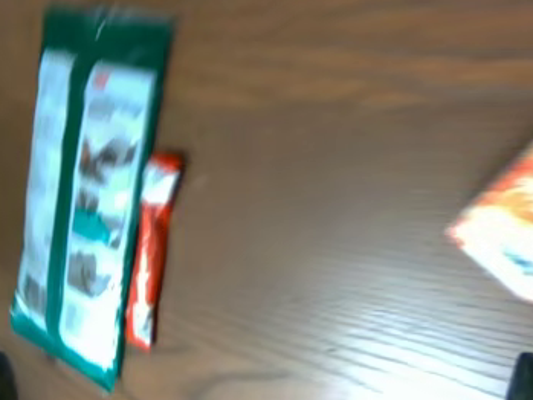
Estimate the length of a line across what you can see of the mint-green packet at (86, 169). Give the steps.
Physical size ≈ 29.8 cm
Opposite edges: (57, 356), (111, 9)
Size in pixels = √((111 - 57)² + (356 - 9)²) = 351 px
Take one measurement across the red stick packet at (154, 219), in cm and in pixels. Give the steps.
Physical size ≈ 15.5 cm
Opposite edges: (133, 344), (166, 152)
Size in pixels = √((166 - 133)² + (344 - 152)²) = 195 px
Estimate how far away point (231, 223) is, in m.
0.345
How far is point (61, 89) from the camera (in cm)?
40.0
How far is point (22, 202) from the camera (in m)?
0.467
